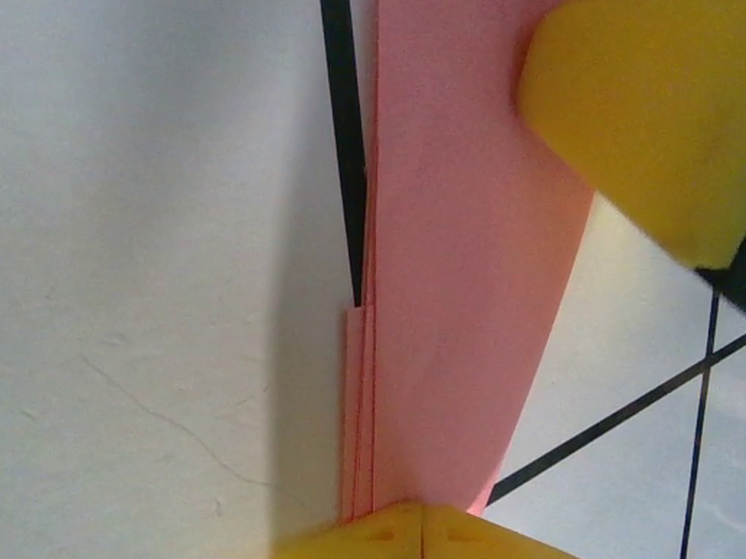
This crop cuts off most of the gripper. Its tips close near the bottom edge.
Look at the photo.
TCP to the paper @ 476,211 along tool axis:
15 mm
